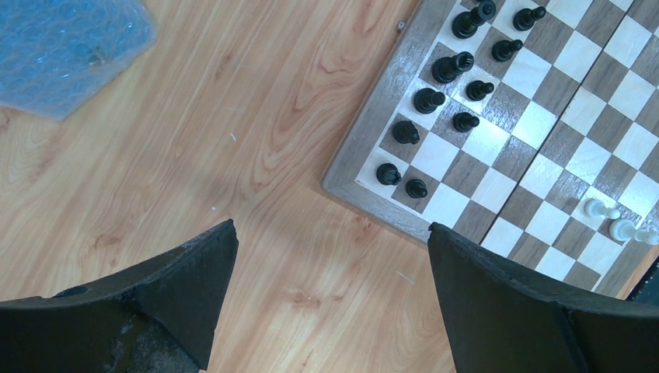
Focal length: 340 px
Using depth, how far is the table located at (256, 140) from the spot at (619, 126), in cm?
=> 30.2 cm
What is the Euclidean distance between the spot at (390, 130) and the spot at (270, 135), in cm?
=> 10.0 cm
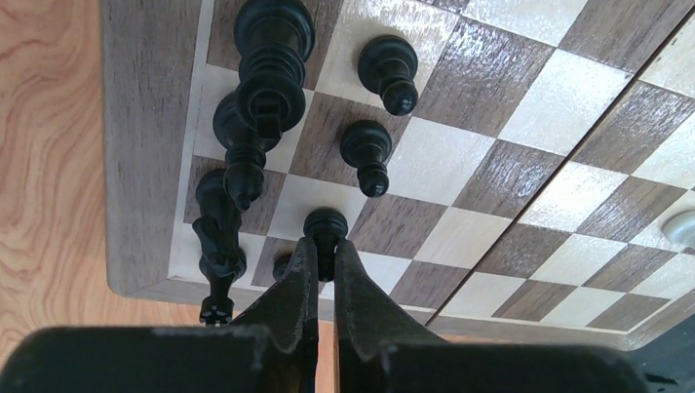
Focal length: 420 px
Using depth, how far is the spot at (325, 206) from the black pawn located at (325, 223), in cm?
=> 0.6 cm
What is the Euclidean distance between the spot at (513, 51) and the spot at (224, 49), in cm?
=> 7.7 cm
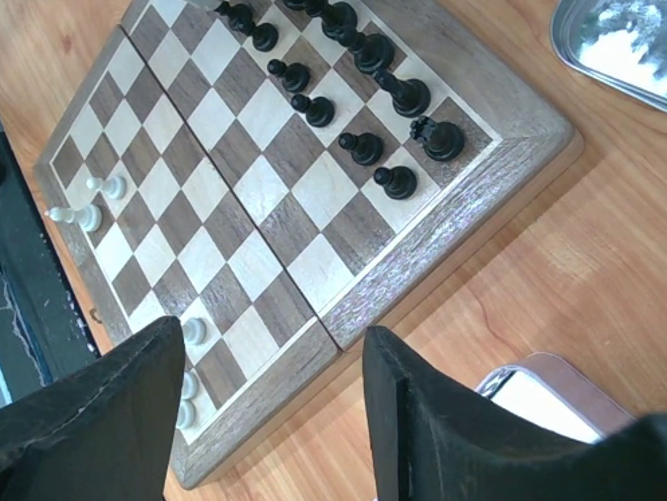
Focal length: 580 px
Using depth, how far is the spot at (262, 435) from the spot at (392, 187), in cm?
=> 15.9 cm
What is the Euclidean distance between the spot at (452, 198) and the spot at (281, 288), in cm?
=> 10.2 cm
